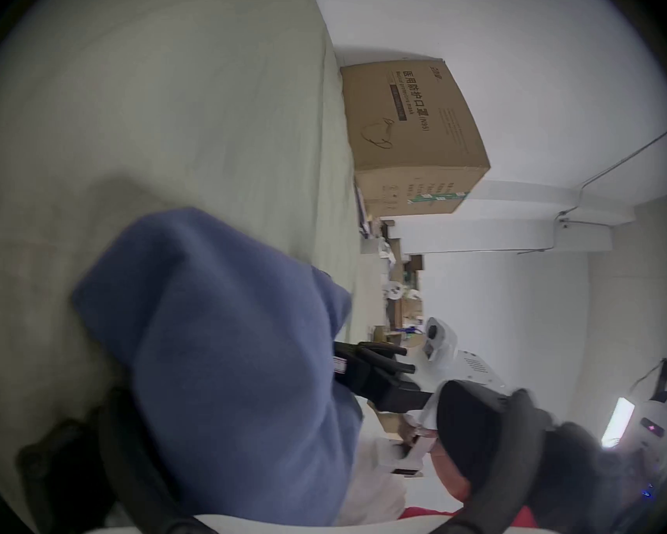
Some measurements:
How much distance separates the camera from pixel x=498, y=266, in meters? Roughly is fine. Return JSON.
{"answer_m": 2.80}

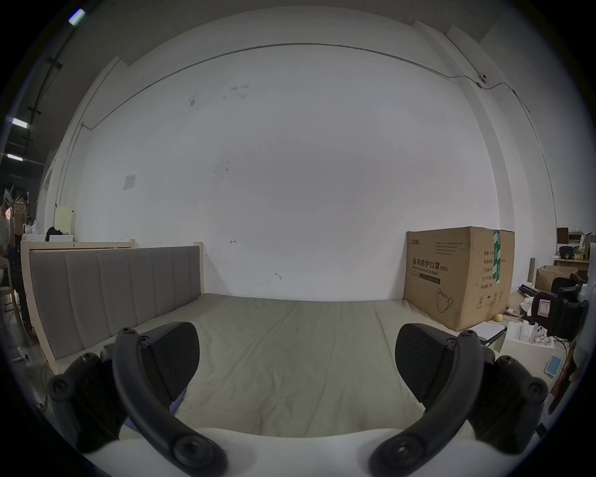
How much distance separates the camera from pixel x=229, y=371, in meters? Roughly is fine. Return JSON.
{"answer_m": 0.41}

